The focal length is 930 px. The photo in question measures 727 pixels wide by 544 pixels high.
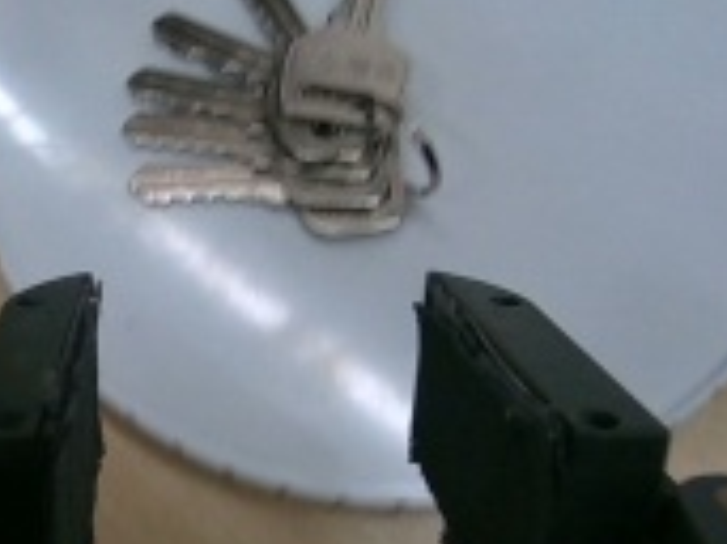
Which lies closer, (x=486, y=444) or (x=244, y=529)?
(x=486, y=444)

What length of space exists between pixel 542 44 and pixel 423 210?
4.3 centimetres

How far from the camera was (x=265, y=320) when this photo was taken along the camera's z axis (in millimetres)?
169

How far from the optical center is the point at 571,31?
197 mm

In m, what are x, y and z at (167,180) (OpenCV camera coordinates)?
(-0.038, -0.018, 0.176)

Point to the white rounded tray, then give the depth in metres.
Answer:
[605, 214], 0.186 metres

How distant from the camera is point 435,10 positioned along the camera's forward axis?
0.195 meters

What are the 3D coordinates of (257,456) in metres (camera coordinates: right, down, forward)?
(-0.019, 0.032, 0.161)

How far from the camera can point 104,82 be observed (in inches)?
7.10

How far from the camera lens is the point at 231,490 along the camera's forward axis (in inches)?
6.81

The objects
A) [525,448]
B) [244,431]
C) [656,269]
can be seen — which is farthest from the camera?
[656,269]

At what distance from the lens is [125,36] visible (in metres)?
0.184

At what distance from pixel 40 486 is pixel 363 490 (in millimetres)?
98

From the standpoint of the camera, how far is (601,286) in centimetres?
18.1

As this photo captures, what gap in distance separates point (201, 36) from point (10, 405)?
126 mm

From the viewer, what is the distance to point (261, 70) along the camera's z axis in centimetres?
18.4

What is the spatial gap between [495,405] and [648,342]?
102 mm
